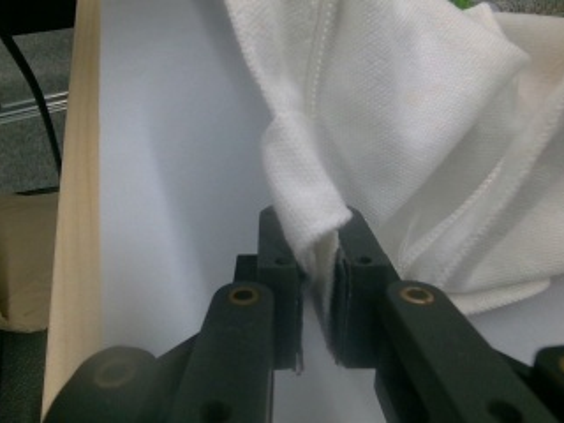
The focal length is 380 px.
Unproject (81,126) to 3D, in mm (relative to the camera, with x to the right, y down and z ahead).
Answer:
(-103, -44, 194)

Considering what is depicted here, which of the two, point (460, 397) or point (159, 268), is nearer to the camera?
point (460, 397)

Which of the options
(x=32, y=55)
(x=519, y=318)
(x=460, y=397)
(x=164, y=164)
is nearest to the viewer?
(x=460, y=397)

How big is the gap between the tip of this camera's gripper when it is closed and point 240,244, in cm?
4.1

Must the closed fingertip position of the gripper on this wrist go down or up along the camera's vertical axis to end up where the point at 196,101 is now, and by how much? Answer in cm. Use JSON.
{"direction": "up", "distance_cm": 6.2}

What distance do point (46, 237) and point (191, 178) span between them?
0.489 feet

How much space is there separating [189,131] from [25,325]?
0.551 feet

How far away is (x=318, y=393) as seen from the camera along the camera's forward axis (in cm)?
11.7

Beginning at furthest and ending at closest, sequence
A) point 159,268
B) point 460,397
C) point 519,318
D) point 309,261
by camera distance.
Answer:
point 159,268
point 519,318
point 309,261
point 460,397

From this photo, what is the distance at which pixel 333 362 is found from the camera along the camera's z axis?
120 millimetres

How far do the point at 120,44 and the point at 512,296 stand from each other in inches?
9.18

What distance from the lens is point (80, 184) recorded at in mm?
172

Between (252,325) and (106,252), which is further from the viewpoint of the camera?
(106,252)

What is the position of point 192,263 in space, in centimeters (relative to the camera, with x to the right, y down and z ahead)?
(-3.3, 1.9, 14.2)

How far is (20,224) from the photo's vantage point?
257 millimetres

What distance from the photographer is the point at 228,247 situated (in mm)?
146

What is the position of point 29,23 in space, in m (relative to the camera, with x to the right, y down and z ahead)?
(-0.788, -0.586, 1.164)

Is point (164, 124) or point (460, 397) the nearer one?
point (460, 397)

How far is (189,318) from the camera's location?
0.131m

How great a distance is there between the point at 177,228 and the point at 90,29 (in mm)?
172

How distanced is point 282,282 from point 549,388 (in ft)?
0.148

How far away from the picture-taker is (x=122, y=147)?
0.583 ft

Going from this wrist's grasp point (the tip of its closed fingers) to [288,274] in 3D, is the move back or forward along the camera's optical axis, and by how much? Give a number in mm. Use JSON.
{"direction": "back", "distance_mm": 35}

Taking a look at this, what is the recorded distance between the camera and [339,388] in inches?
4.64

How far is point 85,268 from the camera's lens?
0.146 metres

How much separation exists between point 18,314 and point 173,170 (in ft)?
0.516

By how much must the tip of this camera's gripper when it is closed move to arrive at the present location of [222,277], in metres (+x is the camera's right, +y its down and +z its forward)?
(-0.028, 0.018, 0.026)
